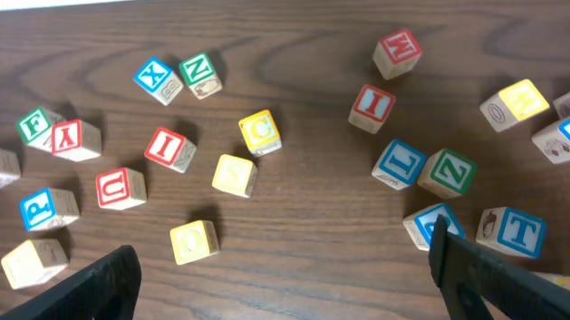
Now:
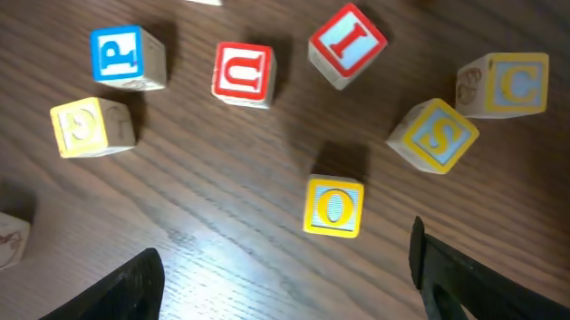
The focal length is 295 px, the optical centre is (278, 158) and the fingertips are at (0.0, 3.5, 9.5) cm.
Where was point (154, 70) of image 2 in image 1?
[65, 208]
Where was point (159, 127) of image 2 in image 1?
[82, 243]
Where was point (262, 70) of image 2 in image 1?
[123, 181]
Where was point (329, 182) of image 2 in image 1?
[182, 228]
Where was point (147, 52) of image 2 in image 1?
[56, 199]
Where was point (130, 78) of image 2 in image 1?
[49, 219]
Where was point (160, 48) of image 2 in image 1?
[69, 194]
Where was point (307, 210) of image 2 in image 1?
[175, 251]
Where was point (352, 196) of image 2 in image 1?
[198, 230]
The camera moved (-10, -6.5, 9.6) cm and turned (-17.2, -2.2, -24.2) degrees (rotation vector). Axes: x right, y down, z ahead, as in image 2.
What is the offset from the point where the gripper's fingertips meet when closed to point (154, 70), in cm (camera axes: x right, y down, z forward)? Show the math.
Same point in image 1: (65, 208)
Lens distortion: small
Corrected for the turn = (65, 208) rotated by (17.2, 2.2, 24.2) degrees = (90, 30)
Shift in x = 90 − 154 = -64 px
Pixels from centre = 90 − 278 = -188 px
Depth = (focal length × move right − pixels from centre × move ahead) / shift = (295 × (-10) − (-188) × 9.6) / (-64) = (-2950 − (-1804.8)) / (-64) = -1145.2 / (-64) = 17.9 cm
Right of the camera = (x − centre x) × depth / focal length = (154 − 278) × 17.9 / 295 = -7.5 cm
Down from the camera = (y − centre y) × depth / focal length = (70 − 158) × 17.9 / 295 = -5.3 cm
Offset = (right, down, depth) − fingertips = (-7.5, -5.3, 17.9) − (0.0, 3.5, 9.5) = (-7.5, -8.8, 8.4) cm
Between the fingers? no
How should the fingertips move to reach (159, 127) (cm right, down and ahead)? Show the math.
Same point in image 1: (82, 243)
Lens distortion: small
Corrected for the turn = (82, 243) rotated by (17.2, 2.2, 24.2) degrees = (99, 71)
Shift in x = 99 − 159 = -60 px
Pixels from centre = 99 − 278 = -179 px
Depth = (focal length × move right − pixels from centre × move ahead) / shift = (295 × (-10) − (-179) × 9.6) / (-60) = (-2950 − (-1718.4)) / (-60) = -1231.6 / (-60) = 20.5 cm
Right of the camera = (x − centre x) × depth / focal length = (159 − 278) × 20.5 / 295 = -8.3 cm
Down from the camera = (y − centre y) × depth / focal length = (127 − 158) × 20.5 / 295 = -2.2 cm
Offset = (right, down, depth) − fingertips = (-8.3, -2.2, 20.5) − (0.0, 3.5, 9.5) = (-8.3, -5.7, 11.0) cm
Between the fingers? no
